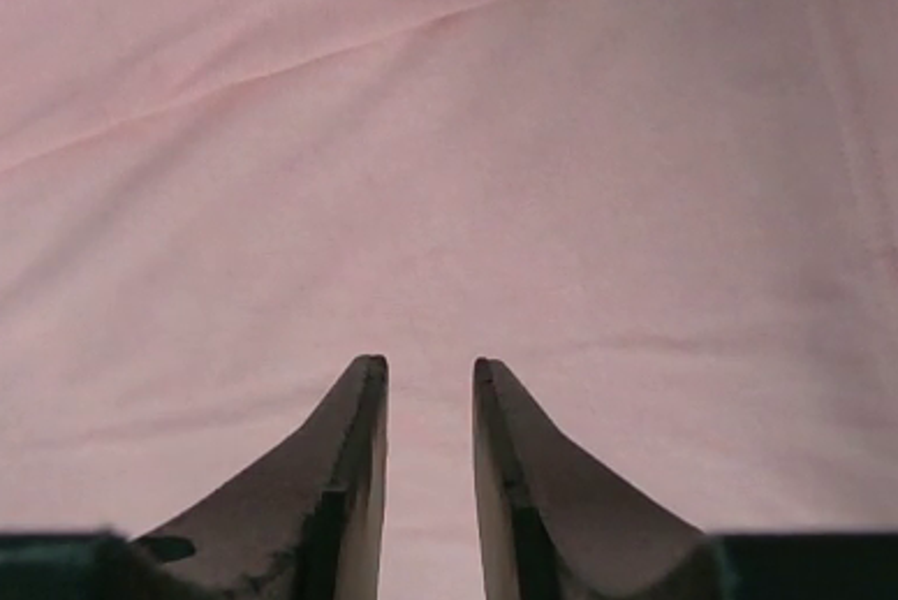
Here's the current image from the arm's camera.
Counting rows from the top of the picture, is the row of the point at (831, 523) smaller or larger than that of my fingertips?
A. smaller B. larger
B.
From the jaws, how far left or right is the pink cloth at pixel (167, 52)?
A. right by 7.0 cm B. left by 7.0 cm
B.
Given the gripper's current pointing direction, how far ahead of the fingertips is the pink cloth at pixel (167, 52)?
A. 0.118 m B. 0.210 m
A.
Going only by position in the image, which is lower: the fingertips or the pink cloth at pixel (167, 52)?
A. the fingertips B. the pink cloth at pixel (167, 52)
A.
